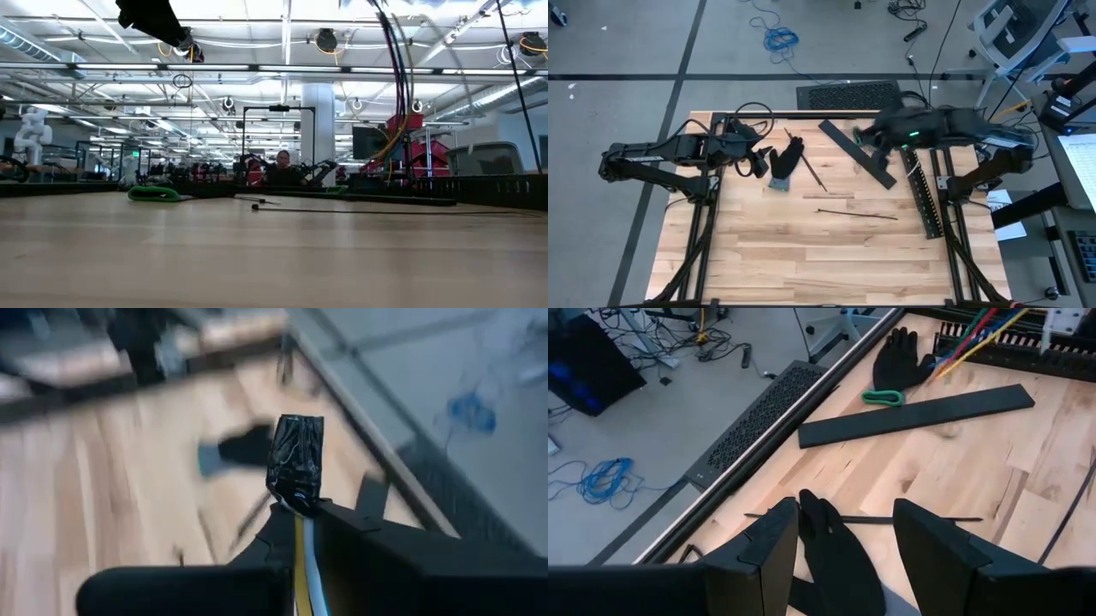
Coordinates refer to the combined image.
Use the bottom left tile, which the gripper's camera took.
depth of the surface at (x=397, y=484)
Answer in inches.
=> 20.8 in, roughly.
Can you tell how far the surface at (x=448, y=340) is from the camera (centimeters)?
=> About 223.4 cm from the camera.
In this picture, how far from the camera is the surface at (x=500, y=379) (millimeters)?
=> It's roughly 2016 mm from the lens.
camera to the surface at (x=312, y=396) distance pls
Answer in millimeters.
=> About 646 mm.
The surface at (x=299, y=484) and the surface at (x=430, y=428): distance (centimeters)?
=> It's about 191.9 cm.
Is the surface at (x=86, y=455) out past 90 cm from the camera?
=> no
